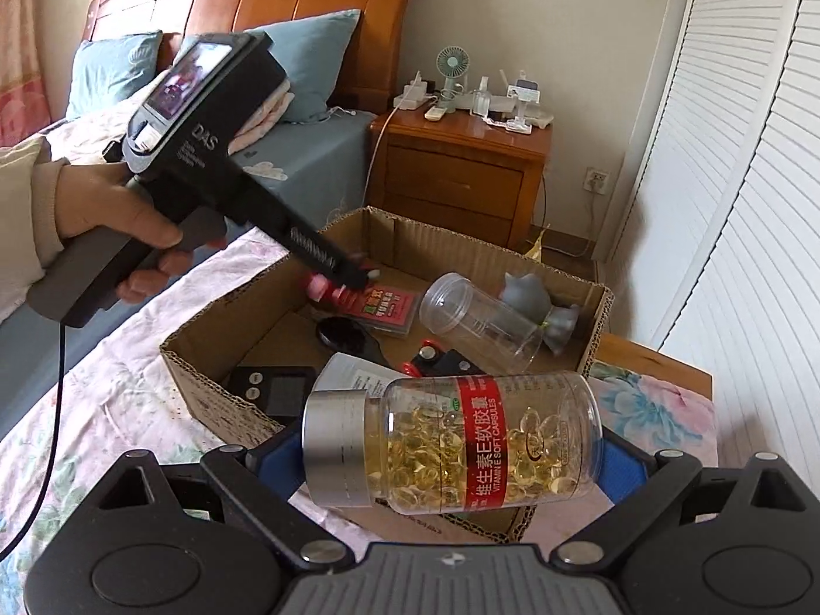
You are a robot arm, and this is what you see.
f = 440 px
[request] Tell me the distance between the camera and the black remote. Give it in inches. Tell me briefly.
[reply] 13.0 inches, roughly.
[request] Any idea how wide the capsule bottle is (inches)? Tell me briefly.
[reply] 1.5 inches or so.
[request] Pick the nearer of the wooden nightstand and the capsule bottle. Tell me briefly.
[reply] The capsule bottle, it seems.
